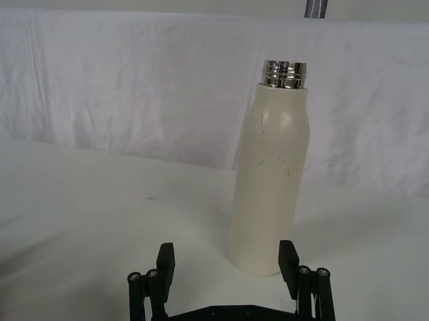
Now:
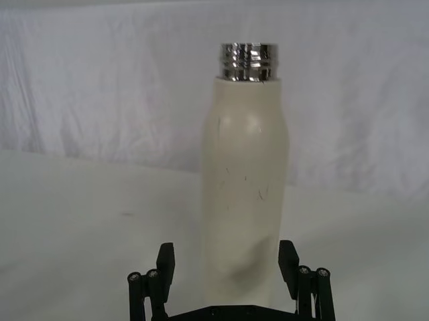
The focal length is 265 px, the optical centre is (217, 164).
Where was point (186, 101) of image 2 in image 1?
[198, 102]
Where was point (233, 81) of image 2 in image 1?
[273, 87]
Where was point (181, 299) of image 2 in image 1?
[211, 263]
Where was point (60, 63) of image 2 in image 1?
[79, 61]
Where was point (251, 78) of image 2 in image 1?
[286, 86]
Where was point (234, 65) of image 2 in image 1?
[275, 75]
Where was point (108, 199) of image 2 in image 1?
[129, 186]
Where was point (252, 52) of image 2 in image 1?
[289, 67]
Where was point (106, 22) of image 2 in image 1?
[127, 26]
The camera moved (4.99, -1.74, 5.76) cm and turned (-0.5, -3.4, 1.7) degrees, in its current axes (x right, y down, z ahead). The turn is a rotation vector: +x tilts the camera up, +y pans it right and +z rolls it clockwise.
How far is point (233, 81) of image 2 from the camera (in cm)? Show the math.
Same point in image 1: (273, 87)
Lens distortion: small
With the camera's turn undone = (273, 87) rotated by (0.5, 3.4, -1.7) degrees = (287, 81)
Shift in x = 287 - 233 = 54 px
Pixels from centre = 287 - 217 = 70 px
Depth = (focal length × move right - pixels from centre × move ahead) / shift = (265 × 4.99 - 70 × 5.76) / 54 = (1322.35 - 403.2) / 54 = 919.15 / 54 = 17.0 cm
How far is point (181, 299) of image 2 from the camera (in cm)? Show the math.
Same point in image 1: (211, 263)
Lens distortion: small
With the camera's turn undone = (211, 263) rotated by (0.5, 3.4, -1.7) degrees = (230, 260)
Shift in x = 230 - 181 = 49 px
Pixels from centre = 230 - 217 = 13 px
Depth = (focal length × move right - pixels from centre × move ahead) / shift = (265 × 4.99 - 13 × 5.76) / 49 = (1322.35 - 74.88) / 49 = 1247.47 / 49 = 25.5 cm
